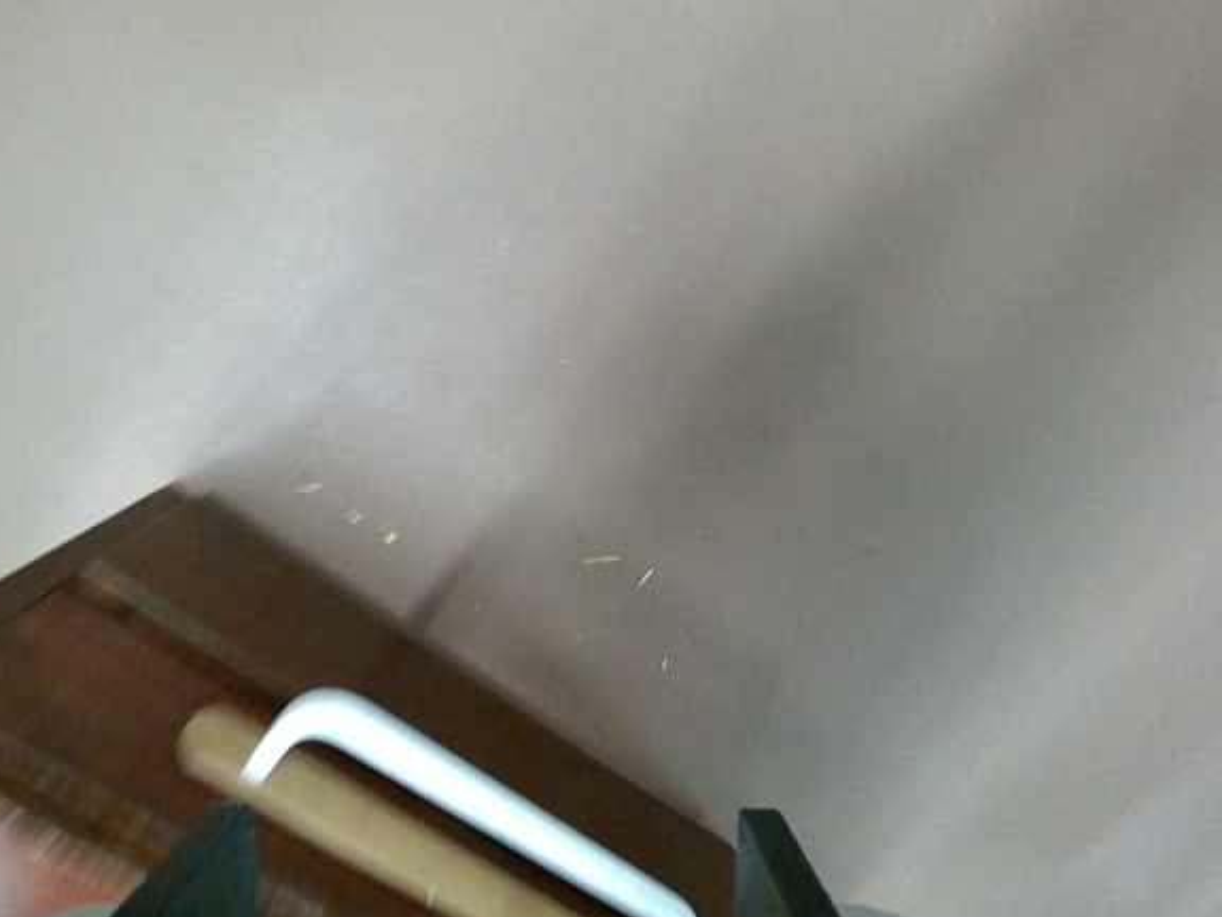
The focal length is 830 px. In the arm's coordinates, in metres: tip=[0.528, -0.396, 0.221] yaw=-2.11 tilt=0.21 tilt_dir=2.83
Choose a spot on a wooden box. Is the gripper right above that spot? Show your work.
Wooden box: at (54, 680)
Where the gripper would land: (501, 508)
Error right in the picture: about -0.122 m
Error up in the picture: about 0.003 m
Picture right, in the arm's axes = (cos(yaw), sin(yaw)) = (cos(-2.11), sin(-2.11)) = (-0.513, -0.858)
Picture up, in the arm's axes = (-sin(yaw), cos(yaw)) = (0.858, -0.513)
Move = error right * picture right + error up * picture up = -0.122 * (-0.513, -0.858) + 0.003 * (0.858, -0.513) = (0.065, 0.103) m
New position = tip + move = (0.528, -0.396) + (0.065, 0.103) = (0.593, -0.293) m
Distance to move = sqrt(0.065^2 + 0.103^2) = 0.122 m
Lined up (within 0.02 m)? 0.122 >= 0.02, so no
